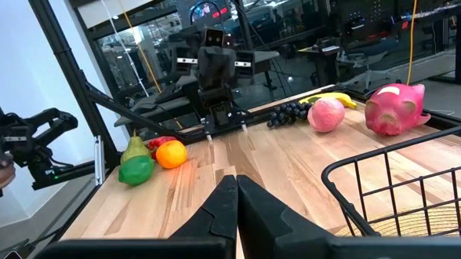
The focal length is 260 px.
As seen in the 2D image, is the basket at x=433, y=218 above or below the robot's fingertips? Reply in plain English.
The basket at x=433, y=218 appears below the robot's fingertips in the 2D image.
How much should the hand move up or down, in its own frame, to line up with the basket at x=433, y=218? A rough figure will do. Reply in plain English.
Just 123 mm down.
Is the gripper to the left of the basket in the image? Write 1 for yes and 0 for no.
1
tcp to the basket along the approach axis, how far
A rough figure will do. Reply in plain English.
138 mm from the fingertips.
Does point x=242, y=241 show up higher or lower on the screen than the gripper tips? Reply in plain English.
In the image, point x=242, y=241 appears lower than the gripper tips.
